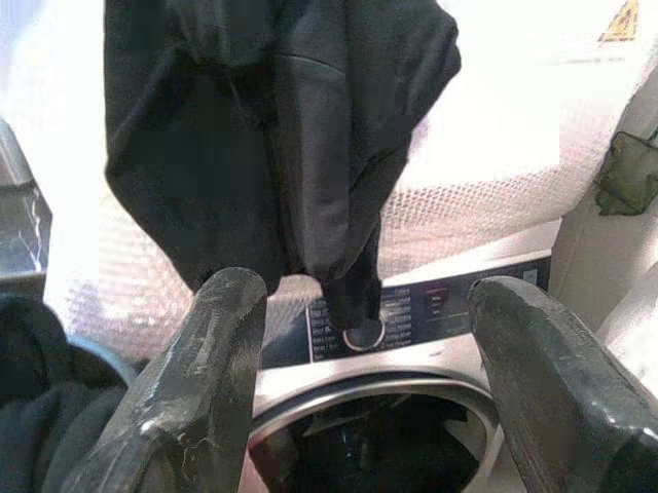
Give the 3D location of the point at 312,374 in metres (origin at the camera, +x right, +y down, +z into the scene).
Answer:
(-0.024, 0.154, 0.498)

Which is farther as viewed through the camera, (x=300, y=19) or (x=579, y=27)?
(x=579, y=27)

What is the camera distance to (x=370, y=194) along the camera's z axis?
0.927ft

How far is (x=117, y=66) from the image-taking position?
0.223 m

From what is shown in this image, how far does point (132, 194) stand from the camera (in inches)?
10.08

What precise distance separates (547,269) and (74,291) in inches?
21.25

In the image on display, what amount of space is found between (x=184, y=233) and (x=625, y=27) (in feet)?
1.308

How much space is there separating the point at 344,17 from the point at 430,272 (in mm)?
321

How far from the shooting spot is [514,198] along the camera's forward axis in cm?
42.7

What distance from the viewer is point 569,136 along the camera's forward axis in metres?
0.400

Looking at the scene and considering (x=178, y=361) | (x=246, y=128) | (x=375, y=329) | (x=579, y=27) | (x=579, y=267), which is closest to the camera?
(x=178, y=361)

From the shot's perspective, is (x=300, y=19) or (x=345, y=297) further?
(x=345, y=297)

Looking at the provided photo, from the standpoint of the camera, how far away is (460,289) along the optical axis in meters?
0.507

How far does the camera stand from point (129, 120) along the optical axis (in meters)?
0.234

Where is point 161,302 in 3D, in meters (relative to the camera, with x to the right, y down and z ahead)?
(-0.144, 0.047, 0.350)

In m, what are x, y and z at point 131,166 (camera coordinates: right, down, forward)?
(-0.121, -0.048, 0.249)

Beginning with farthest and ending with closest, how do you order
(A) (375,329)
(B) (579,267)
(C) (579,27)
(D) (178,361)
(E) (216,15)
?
(B) (579,267) → (A) (375,329) → (C) (579,27) → (E) (216,15) → (D) (178,361)

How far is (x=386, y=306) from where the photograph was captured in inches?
19.13

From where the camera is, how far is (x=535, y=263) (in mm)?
534

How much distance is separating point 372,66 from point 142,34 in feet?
0.413

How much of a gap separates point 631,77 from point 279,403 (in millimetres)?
504

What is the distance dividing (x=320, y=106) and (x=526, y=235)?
0.364 m

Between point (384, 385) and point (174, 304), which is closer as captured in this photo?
point (174, 304)
